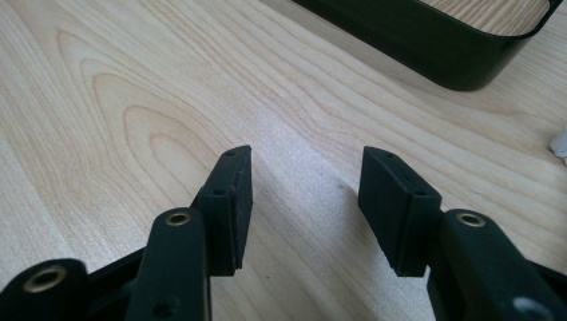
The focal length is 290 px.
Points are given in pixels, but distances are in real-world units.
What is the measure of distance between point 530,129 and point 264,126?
0.12 m

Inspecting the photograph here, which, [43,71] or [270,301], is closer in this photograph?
[270,301]

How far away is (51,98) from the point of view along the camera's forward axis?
0.14 metres

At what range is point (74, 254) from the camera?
0.329 feet

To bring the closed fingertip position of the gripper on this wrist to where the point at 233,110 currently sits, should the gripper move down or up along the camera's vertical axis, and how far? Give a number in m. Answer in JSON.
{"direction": "up", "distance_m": 0.029}

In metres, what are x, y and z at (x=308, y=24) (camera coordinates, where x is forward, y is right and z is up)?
(0.162, 0.014, 0.076)

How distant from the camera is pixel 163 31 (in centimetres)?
15.9

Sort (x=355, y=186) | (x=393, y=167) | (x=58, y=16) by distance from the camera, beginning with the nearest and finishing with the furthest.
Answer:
(x=393, y=167)
(x=355, y=186)
(x=58, y=16)

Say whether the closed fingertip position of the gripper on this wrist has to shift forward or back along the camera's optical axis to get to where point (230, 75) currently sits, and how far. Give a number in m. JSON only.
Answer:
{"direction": "forward", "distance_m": 0.030}

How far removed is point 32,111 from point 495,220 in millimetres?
199

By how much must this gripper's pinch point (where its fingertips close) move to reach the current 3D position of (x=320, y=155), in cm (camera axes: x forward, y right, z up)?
(0.7, 0.6, 0.8)

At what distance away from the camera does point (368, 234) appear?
0.340 feet

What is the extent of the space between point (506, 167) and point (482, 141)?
1.4 cm

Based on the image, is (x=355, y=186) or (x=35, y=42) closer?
(x=355, y=186)

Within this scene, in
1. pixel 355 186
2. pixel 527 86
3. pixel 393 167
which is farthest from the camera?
pixel 527 86

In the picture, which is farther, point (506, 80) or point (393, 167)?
point (506, 80)

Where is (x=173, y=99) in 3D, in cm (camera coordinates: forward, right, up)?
(13.4, -5.1, 2.8)

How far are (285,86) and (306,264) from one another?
0.267 ft

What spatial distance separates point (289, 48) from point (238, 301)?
0.395 ft

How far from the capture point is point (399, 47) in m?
0.14

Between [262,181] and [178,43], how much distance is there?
9.4 cm

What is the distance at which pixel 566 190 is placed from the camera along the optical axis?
0.11m

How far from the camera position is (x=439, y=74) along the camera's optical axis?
0.441 feet

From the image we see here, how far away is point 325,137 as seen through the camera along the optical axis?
4.88 inches

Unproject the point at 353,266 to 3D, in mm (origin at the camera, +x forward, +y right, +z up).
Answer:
(98, 24, -36)

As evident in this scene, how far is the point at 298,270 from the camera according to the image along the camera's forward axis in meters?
0.10

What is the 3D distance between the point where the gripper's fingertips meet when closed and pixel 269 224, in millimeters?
23
